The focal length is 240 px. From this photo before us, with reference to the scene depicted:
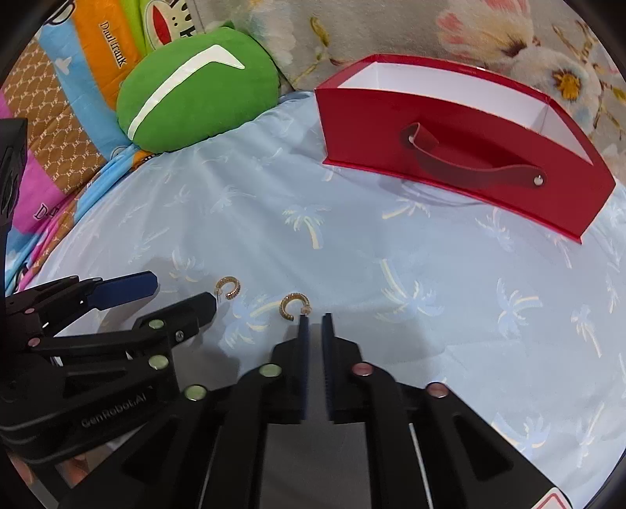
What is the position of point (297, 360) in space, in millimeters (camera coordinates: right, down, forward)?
(-6, 35, 82)

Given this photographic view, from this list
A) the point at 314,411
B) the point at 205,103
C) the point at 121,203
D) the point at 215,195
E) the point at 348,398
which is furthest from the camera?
the point at 205,103

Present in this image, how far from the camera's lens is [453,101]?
29.9 centimetres

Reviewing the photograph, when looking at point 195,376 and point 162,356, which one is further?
point 195,376

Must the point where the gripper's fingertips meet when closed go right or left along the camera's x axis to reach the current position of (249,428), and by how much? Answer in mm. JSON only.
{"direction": "left", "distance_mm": 18}

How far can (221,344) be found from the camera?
0.442 feet

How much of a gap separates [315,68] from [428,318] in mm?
509

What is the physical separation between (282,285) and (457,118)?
0.196 meters

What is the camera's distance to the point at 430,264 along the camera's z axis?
0.513 ft

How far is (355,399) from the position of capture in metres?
0.066

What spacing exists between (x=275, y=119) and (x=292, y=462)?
0.438m

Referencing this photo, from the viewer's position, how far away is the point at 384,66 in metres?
0.305

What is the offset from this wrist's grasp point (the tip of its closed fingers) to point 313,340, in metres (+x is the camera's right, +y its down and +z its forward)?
(-0.002, 0.007, 0.003)

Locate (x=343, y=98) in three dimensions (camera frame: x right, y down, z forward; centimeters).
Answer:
(2.7, -15.3, 18.6)

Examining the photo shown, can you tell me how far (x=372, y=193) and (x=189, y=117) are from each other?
385 millimetres

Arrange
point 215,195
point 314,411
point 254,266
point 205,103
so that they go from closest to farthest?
point 314,411
point 254,266
point 215,195
point 205,103

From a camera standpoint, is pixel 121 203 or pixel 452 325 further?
pixel 121 203

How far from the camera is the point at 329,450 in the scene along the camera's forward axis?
0.092 m

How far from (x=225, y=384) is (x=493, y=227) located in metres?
0.239

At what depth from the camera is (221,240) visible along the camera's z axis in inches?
7.66

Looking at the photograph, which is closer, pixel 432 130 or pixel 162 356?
pixel 162 356

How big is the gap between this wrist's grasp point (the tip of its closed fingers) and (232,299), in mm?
63

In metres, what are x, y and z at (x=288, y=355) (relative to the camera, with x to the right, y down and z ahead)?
(-0.010, 0.035, 0.086)

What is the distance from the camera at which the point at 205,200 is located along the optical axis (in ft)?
0.782

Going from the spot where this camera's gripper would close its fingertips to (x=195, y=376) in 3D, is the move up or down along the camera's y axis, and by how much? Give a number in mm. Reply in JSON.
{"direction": "down", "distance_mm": 31}

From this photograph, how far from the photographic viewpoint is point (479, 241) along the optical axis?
6.47 inches

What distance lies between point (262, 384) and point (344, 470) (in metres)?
0.070
